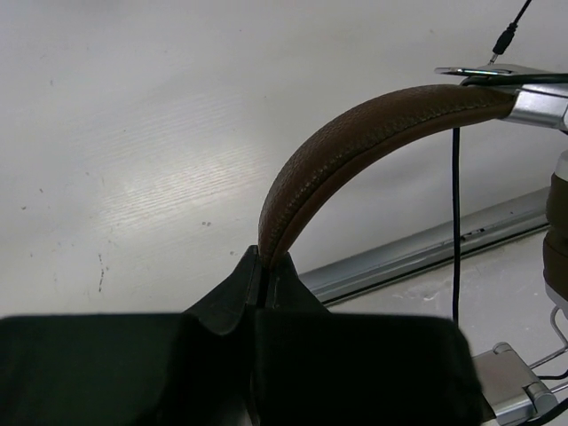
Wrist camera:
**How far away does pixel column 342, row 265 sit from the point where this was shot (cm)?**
37.4 centimetres

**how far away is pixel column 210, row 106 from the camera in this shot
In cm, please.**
35.6 centimetres

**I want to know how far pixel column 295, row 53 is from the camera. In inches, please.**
14.0 inches

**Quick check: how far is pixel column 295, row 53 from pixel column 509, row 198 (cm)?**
27.5 centimetres

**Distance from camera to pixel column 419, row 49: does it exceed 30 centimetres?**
yes

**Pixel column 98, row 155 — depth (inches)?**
14.0 inches

